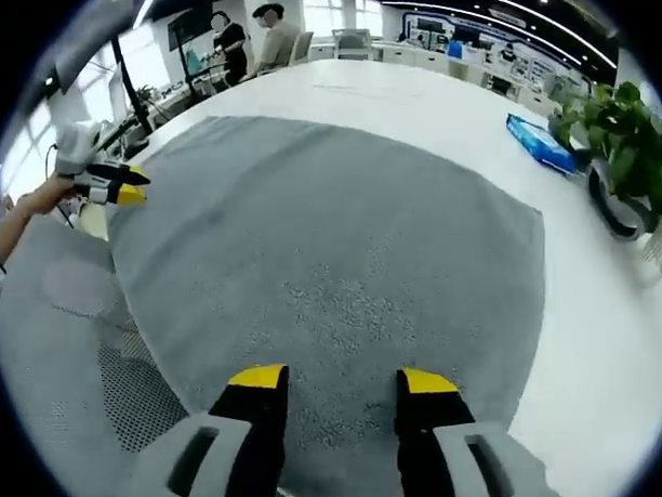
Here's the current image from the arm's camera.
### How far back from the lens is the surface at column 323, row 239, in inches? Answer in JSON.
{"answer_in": 7.0}

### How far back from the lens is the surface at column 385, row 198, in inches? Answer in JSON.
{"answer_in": 8.0}

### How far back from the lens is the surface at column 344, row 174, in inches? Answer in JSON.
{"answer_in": 9.0}

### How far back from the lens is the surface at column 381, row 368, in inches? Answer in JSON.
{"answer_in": 4.6}

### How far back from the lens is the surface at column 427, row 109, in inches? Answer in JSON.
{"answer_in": 14.2}

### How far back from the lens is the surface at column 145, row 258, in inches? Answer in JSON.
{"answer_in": 7.3}

